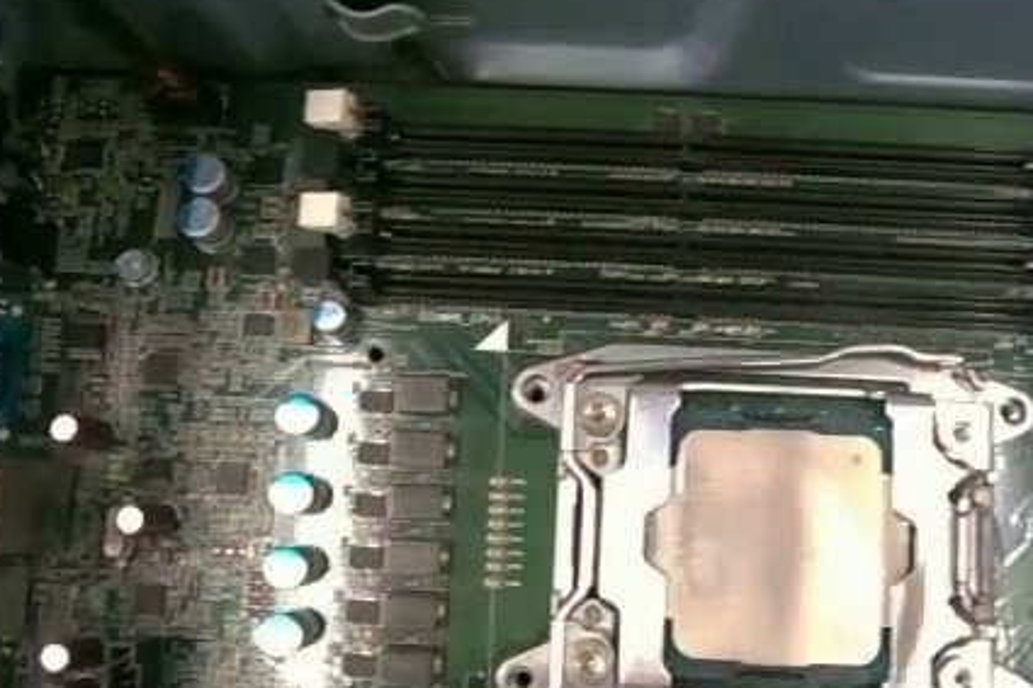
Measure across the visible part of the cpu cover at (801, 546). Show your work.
Real span ≈ 8.2 cm
Opposite edges: (557, 546), (992, 546)
Apparent span = 992 - 557 = 435 px
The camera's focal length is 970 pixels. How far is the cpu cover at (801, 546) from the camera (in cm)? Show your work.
Depth = focal length × real span / apparent span = 970 × 8.2 / 435 = 18.3 cm
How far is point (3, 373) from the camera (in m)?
0.186
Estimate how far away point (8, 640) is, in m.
0.179
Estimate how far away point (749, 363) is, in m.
0.188
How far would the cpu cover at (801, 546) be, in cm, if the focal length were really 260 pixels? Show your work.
Depth = focal length × real span / apparent span = 260 × 8.2 / 435 = 4.9 cm
